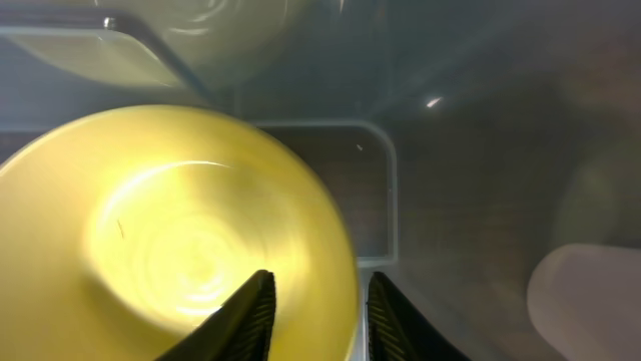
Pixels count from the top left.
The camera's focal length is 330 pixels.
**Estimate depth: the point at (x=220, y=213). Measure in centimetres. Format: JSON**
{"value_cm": 14}

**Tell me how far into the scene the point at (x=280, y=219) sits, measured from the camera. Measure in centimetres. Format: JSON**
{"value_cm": 13}

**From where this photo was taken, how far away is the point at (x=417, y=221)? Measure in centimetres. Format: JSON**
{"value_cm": 17}

